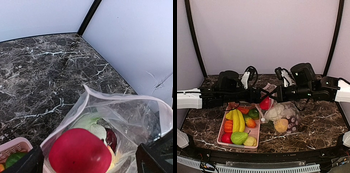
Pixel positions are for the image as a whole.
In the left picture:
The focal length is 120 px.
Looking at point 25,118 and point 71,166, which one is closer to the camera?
point 71,166

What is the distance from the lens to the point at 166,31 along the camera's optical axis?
48.1cm

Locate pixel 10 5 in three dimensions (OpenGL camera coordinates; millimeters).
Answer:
(-301, 320, -349)

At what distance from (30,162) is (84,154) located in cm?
5.8

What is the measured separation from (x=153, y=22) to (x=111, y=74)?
359 mm

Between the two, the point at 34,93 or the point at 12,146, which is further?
the point at 34,93

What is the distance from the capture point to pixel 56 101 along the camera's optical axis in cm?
38.8

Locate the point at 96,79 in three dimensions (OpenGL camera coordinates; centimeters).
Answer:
(4.4, 3.1, -54.8)

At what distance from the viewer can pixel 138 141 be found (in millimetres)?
105

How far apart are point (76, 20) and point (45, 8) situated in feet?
0.845

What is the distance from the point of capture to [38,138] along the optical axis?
292 millimetres

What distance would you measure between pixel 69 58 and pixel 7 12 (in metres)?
0.349

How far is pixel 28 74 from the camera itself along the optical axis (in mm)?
399

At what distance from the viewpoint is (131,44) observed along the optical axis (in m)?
0.630

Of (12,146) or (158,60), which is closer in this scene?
(12,146)

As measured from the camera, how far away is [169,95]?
56.9 centimetres

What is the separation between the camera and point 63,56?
1.784 feet
